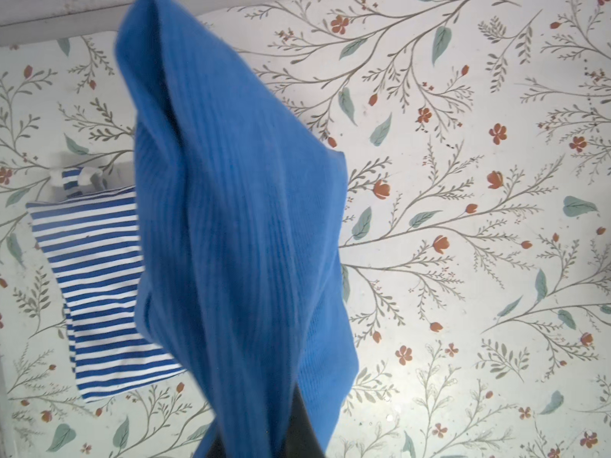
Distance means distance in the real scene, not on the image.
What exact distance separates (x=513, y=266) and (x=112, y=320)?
0.372 meters

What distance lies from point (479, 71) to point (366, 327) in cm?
24.4

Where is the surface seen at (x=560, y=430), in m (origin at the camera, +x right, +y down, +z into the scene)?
(0.242, 0.182, 0.291)

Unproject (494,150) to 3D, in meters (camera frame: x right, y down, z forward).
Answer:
(0.171, -0.068, 0.267)

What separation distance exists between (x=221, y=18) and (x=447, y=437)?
0.432 metres

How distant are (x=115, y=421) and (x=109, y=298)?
0.413 ft

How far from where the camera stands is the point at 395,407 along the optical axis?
26.8 centimetres

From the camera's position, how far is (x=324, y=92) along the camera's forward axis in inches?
9.50

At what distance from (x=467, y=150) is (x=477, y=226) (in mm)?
67

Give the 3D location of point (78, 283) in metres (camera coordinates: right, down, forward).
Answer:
(-0.199, 0.045, 0.197)

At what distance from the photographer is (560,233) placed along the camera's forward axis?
0.917 ft

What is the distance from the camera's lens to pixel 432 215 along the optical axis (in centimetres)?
26.2

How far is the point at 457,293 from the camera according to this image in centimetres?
27.0

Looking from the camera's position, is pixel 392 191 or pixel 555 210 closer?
pixel 392 191

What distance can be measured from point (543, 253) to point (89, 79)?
0.453 metres

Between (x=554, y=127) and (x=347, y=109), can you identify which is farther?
(x=554, y=127)

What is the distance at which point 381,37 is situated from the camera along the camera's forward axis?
0.246 metres

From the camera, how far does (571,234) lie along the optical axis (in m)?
0.281

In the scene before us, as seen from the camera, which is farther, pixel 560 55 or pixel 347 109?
pixel 560 55

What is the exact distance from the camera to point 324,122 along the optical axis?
0.243m

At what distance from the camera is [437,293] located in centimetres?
26.7
